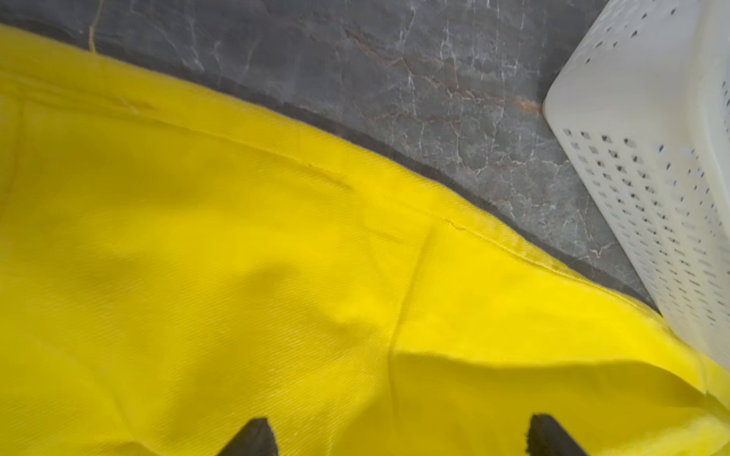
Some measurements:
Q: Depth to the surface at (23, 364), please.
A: around 5.3 in
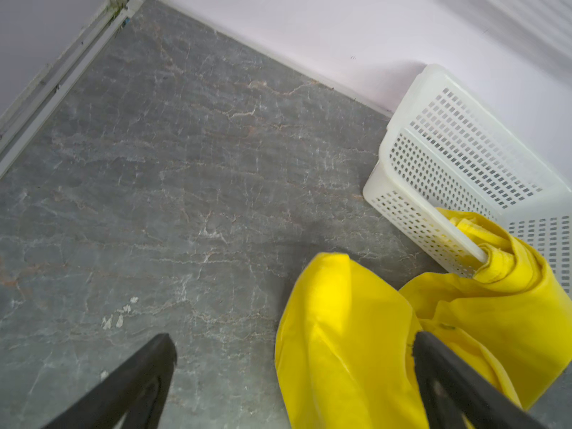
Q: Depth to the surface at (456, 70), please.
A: around 16.5 in
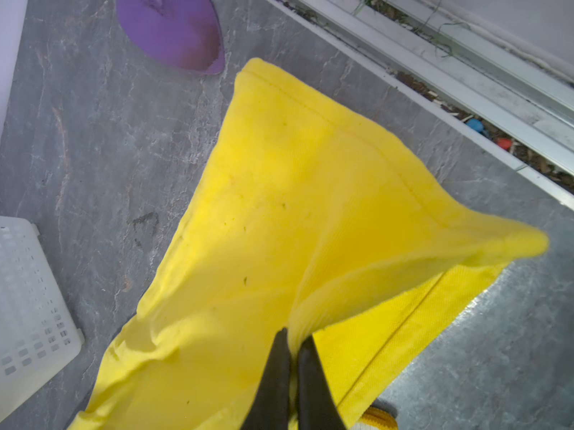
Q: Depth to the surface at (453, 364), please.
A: around 6.6 in
